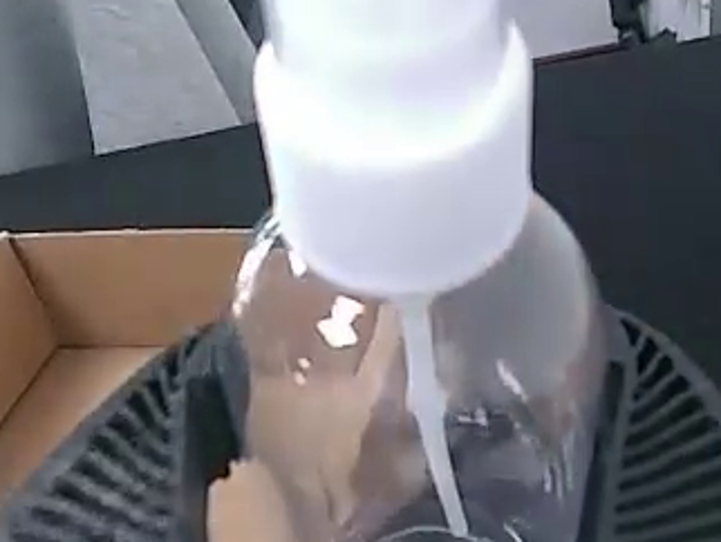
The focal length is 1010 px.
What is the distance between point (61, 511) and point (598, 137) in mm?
320

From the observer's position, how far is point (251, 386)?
0.112 meters

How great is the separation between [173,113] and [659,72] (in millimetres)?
258

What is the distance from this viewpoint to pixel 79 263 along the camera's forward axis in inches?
13.63

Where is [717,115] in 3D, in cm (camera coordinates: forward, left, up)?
(37.9, -13.7, 5.9)

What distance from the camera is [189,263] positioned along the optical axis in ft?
1.104

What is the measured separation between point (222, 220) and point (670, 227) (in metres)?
0.172

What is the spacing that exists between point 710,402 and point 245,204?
32.1 centimetres

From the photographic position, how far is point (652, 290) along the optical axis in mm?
320

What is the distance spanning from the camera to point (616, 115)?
0.395 m

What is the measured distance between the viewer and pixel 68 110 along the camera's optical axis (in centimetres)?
56.3

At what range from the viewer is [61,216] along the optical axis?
1.426 feet

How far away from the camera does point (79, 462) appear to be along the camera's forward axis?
0.105m

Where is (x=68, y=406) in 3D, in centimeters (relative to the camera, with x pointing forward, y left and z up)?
(34.7, 9.5, -4.4)

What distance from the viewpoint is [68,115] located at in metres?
0.564

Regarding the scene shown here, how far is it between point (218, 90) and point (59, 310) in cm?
20.1

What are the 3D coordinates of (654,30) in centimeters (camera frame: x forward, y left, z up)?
(130.4, -38.9, 31.7)
